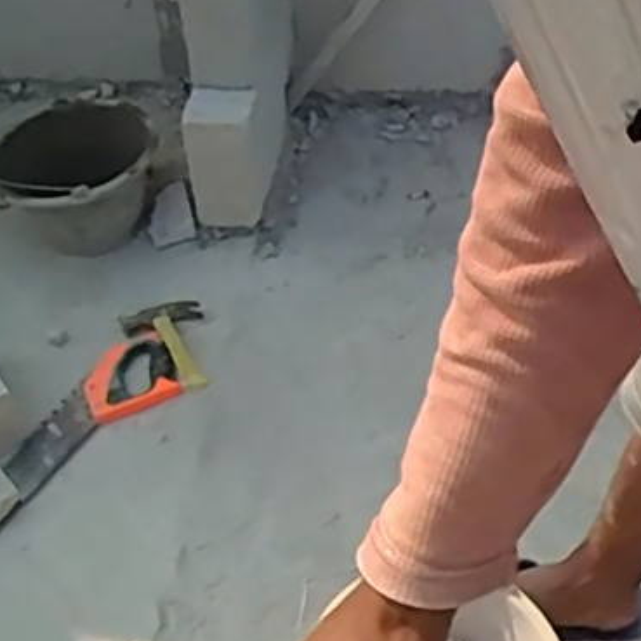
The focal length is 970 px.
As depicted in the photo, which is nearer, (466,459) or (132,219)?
(466,459)

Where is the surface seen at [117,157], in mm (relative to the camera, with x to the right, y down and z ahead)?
(-292, -235, 1394)

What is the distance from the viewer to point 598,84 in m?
0.184

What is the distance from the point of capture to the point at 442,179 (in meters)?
1.539

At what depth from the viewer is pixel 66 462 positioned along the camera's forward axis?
1.210 metres

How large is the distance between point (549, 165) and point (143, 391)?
0.982 m

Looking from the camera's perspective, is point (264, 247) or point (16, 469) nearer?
point (16, 469)

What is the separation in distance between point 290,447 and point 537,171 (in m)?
0.912

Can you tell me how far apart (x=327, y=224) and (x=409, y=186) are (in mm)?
147

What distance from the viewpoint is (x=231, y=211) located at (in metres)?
1.440

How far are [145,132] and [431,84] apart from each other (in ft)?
1.675

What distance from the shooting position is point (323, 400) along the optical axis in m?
1.288

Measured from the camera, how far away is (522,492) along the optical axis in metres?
0.416

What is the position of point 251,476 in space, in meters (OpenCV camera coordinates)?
(-0.086, 0.194, 1.209)

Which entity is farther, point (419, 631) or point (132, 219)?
point (132, 219)

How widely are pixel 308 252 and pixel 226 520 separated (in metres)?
0.483

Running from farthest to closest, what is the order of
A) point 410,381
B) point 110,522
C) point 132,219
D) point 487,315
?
1. point 132,219
2. point 410,381
3. point 110,522
4. point 487,315

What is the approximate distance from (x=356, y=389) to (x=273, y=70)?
19.34 inches

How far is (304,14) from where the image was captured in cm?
153.0

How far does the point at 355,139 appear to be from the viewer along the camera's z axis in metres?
1.635

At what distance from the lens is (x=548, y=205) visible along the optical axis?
36.3 cm

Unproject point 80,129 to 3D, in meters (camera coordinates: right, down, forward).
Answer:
(-0.351, -0.280, 1.419)

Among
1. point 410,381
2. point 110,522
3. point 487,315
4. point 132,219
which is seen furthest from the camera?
point 132,219
